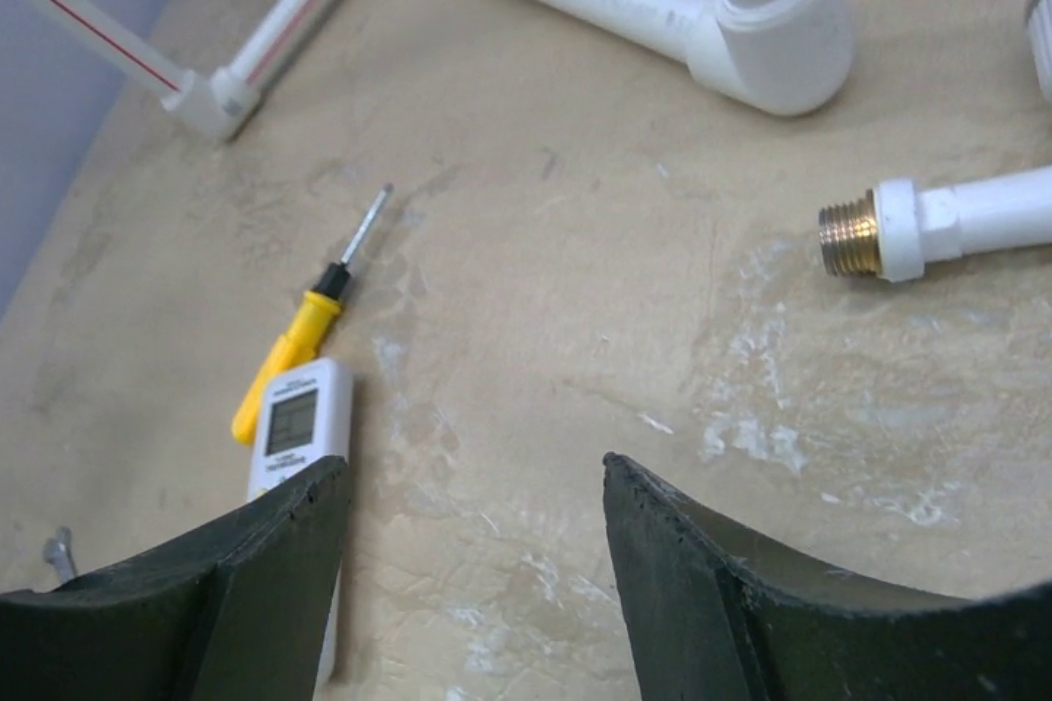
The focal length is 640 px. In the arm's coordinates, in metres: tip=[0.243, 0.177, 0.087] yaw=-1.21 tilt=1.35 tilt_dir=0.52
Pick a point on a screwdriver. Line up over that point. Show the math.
Screwdriver: at (294, 349)
Where the gripper would land: (606, 528)
Offset right in the picture ≈ -0.142 m
Offset up in the picture ≈ 0.100 m
Picture right, in the arm's axes = (cos(yaw), sin(yaw)) = (cos(-1.21), sin(-1.21)) = (0.353, -0.936)
Picture up, in the arm's axes = (-sin(yaw), cos(yaw)) = (0.936, 0.353)
Move = offset right * picture right + offset up * picture up = -0.142 * (0.353, -0.936) + 0.100 * (0.936, 0.353) = (0.043, 0.168) m
Target = tip + move = (0.243, 0.177) + (0.043, 0.168) = (0.286, 0.345) m
Distance to move = sqrt(0.043^2 + 0.168^2) = 0.173 m
Lined up to begin with (within 0.02 m)? 0.173 >= 0.02, so no
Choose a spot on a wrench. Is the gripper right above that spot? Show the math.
Wrench: at (57, 555)
Where the gripper would land: (606, 528)
Offset right in the picture ≈ -0.358 m
Offset up in the picture ≈ 0.028 m, after correcting for the viewing angle (in raw pixels, the point is below the landing spot)
Picture right, in the arm's axes = (cos(yaw), sin(yaw)) = (cos(-1.21), sin(-1.21)) = (0.353, -0.936)
Picture up, in the arm's axes = (-sin(yaw), cos(yaw)) = (0.936, 0.353)
Move = offset right * picture right + offset up * picture up = -0.358 * (0.353, -0.936) + 0.028 * (0.936, 0.353) = (-0.100, 0.345) m
Target = tip + move = (0.243, 0.177) + (-0.100, 0.345) = (0.143, 0.522) m
Distance to move = sqrt((-0.100)^2 + 0.345^2) = 0.359 m
Lined up (within 0.02 m)? 0.359 >= 0.02, so no
